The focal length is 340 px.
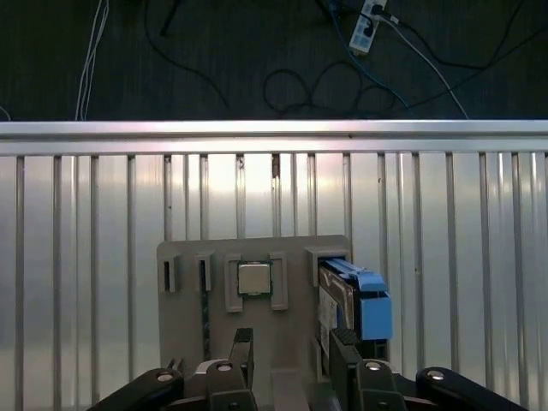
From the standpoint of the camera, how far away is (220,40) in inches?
48.40

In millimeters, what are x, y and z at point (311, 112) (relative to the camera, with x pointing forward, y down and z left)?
(1237, -357, -141)

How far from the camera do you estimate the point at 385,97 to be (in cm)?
125.0

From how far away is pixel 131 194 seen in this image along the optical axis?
14.75 inches

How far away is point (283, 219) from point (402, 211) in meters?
0.136

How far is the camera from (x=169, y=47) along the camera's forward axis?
1.222 metres

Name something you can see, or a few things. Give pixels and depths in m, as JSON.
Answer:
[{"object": "disk", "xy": [353, 299], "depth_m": 0.221}, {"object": "small square silver chip", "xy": [254, 280], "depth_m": 0.352}]

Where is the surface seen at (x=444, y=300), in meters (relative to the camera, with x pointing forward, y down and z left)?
(0.381, 0.101, -0.195)

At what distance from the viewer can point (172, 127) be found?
37.4 centimetres

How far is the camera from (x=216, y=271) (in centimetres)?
36.1

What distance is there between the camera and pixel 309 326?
14.37 inches

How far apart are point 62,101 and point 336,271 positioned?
1302 mm

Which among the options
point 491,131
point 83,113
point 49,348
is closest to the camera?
point 49,348

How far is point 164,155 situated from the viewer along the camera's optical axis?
37.8 centimetres

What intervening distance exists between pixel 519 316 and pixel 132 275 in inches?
17.41

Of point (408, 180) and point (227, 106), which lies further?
point (227, 106)

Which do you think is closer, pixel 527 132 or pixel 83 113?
pixel 527 132

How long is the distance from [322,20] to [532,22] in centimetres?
81.3
